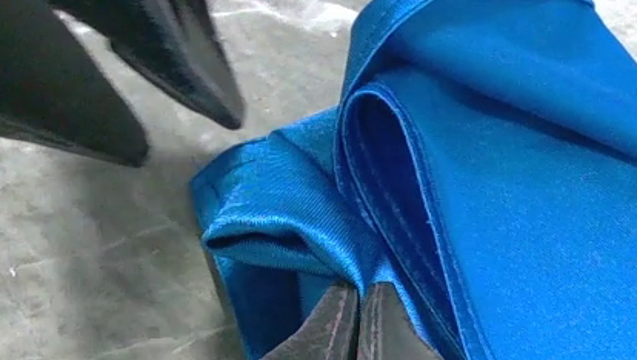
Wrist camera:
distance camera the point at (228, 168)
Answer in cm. Maybe 17.6 centimetres.
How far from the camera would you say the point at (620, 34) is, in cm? 22.0 centimetres from the camera.
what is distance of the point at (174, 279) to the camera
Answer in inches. Roughly 6.9 inches from the viewpoint.
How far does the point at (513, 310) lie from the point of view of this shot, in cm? Roughly 15.5 centimetres from the viewpoint.
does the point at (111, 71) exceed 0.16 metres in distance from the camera yep
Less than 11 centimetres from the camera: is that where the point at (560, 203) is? nope
